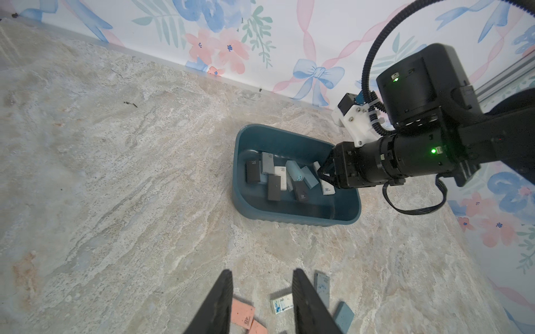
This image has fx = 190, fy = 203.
* **lens-to-white labelled eraser @ (282, 302) distance (millimetres):** 275
* **sideways alignment to the pink eraser @ (243, 313) (millimetres):** left by 27
* **wrist-cam vertical offset from the gripper's centerline to the pink eraser @ (243, 313) (millimetres):** down by 190
* **range to the box @ (289, 217) from gripper tips (millimetres):** 189
* **the white labelled eraser @ (282, 302) L/R of the fingertips:** right
* **jaw tips to the pink eraser @ (243, 313) forward along the gripper's pointing direction (millimetres):** 82
